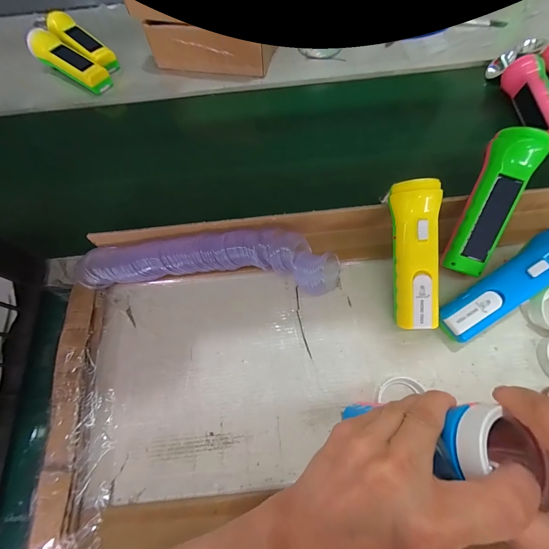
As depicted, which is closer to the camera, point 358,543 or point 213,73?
point 358,543

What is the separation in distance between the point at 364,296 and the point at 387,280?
0.118ft

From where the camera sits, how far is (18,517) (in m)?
0.284

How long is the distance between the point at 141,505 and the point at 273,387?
0.170 m

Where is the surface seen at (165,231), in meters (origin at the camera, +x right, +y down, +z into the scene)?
(-0.129, -0.051, 0.338)

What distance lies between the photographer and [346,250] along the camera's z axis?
1.215 feet

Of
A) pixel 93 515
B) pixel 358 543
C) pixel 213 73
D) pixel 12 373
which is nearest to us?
pixel 358 543

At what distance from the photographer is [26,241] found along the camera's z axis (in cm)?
38.9

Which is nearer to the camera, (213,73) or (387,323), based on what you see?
(387,323)

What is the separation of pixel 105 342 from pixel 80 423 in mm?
83

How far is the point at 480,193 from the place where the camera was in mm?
316

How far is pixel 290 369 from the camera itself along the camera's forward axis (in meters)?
0.321

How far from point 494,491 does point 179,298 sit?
32.0cm

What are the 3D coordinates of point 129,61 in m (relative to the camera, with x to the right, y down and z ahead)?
(-0.287, -0.422, 0.564)

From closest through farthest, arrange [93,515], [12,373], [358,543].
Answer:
[358,543] < [93,515] < [12,373]

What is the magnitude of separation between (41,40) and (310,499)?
2.714ft

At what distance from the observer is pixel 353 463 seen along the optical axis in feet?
0.517

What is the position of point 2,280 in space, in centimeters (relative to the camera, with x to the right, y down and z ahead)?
(-30.6, 0.7, 32.1)

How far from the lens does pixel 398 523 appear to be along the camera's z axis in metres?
0.135

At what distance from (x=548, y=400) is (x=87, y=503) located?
379 mm

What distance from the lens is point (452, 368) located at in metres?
0.314

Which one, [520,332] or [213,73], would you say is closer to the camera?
[520,332]

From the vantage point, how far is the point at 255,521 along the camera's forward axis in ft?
0.576
